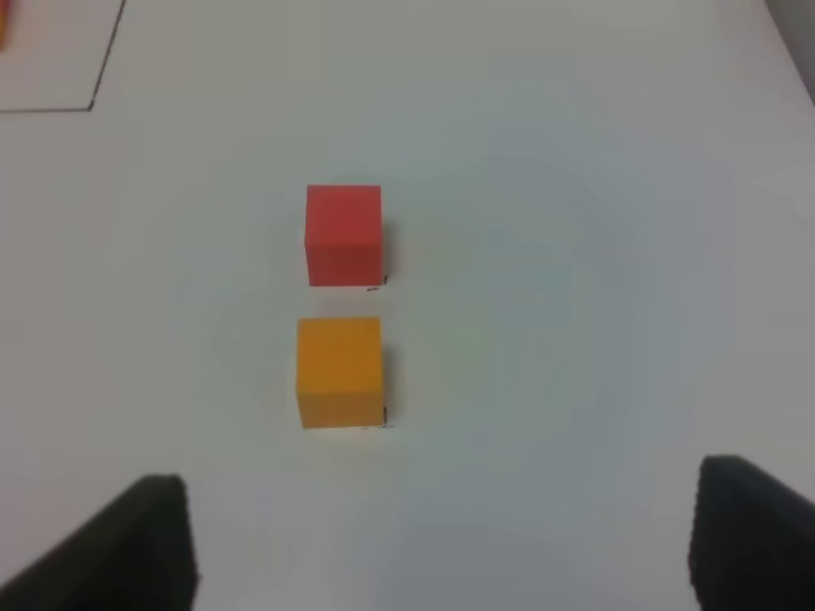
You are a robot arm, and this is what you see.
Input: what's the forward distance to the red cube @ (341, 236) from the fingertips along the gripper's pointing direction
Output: Roughly 0.295m ahead of the tips.
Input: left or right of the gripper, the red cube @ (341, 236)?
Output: It's left for the red cube @ (341, 236).
